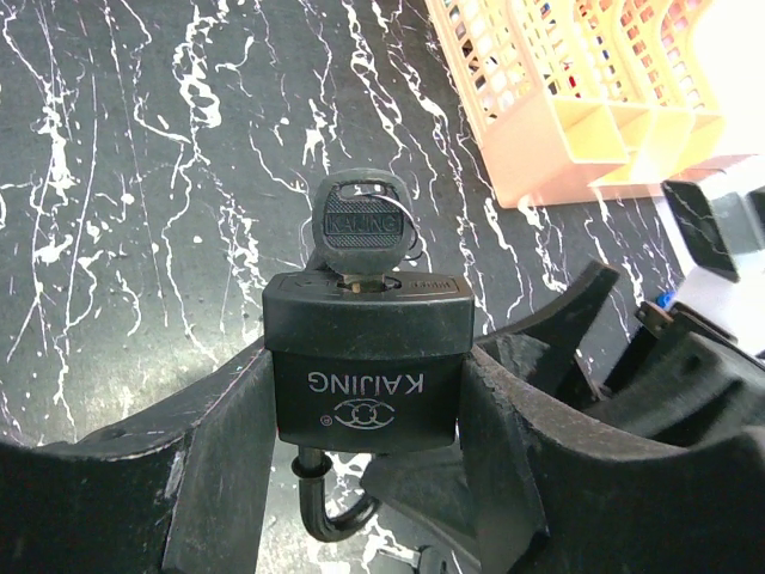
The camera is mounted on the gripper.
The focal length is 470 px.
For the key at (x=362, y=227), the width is 2.5 centimeters.
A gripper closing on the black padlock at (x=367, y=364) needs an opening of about 5.0 centimeters.
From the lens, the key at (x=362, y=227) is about 12.1 centimeters away.
